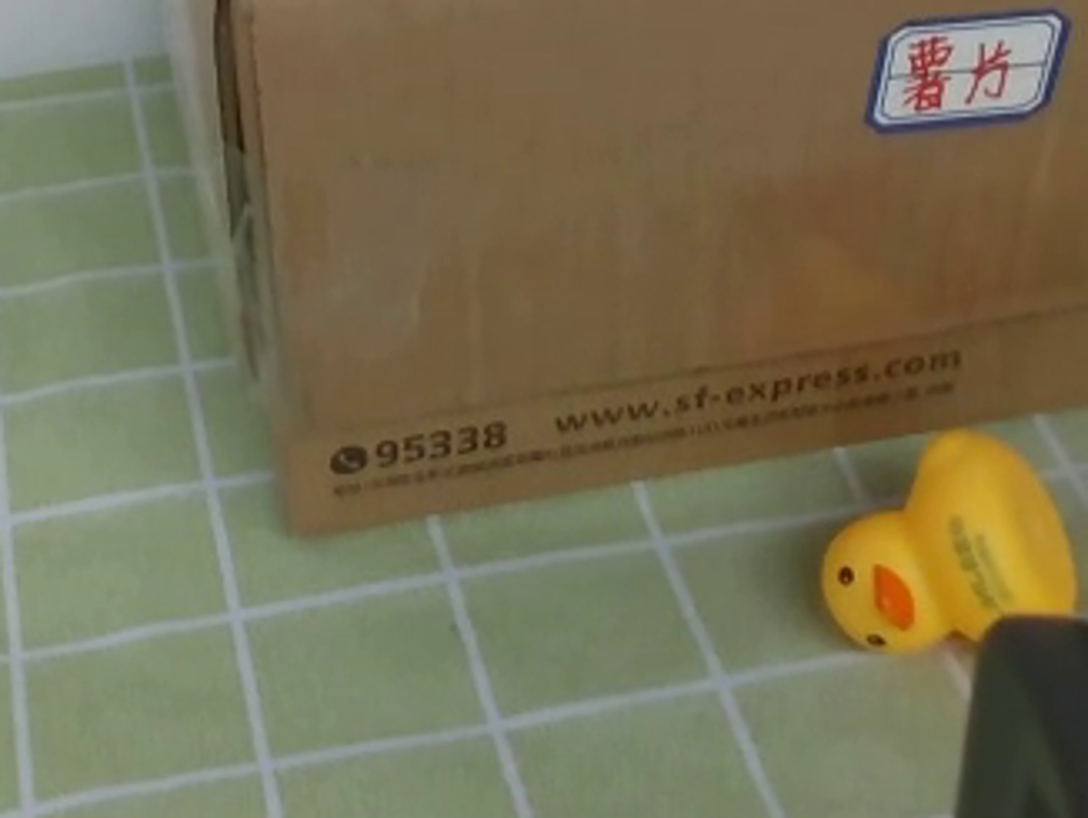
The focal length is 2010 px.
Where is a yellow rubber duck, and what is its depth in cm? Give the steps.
Location: (976, 552)
Endpoints: (825, 575), (1056, 509)
Size in pixels = sqrt((1056 - 825)^2 + (575 - 509)^2) = 240 px
Actual size: about 5.0 cm
Depth = focal length * actual size / size in pixels = 2010 * 5.0 / 240 = 41.9 cm
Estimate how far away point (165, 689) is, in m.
0.440
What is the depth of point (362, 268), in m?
0.408
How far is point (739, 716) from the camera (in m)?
0.428
